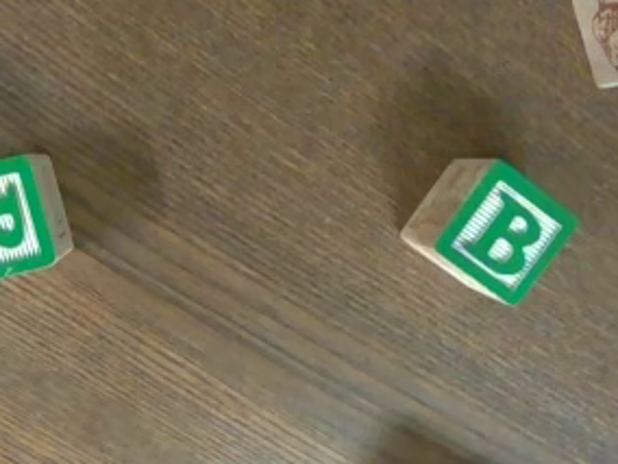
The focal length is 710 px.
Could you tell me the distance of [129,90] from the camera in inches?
8.27

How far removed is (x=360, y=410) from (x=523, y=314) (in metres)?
0.06

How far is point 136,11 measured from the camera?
0.21 metres

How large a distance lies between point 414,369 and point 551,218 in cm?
6.5

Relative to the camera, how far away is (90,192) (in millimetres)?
211

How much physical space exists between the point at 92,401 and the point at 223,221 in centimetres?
7.2

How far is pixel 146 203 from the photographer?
8.43 inches

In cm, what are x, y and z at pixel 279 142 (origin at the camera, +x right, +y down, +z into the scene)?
(-1.0, -2.7, 22.0)

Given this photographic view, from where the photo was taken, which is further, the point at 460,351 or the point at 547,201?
the point at 460,351

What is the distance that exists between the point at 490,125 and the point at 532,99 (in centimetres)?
1.5

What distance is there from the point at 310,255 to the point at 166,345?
2.11 inches

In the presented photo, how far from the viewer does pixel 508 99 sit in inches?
9.08

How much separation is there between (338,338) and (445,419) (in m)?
0.05

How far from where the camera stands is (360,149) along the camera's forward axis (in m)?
0.22

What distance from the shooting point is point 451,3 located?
22.5cm

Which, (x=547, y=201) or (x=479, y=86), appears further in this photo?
(x=479, y=86)

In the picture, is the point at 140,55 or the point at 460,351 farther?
the point at 460,351

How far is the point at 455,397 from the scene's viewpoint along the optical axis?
9.37 inches

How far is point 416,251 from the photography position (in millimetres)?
231

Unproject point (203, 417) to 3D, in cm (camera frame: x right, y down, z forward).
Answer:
(-3.4, 6.0, 22.4)

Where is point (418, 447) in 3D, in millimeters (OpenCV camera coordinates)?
(36, 72, 238)
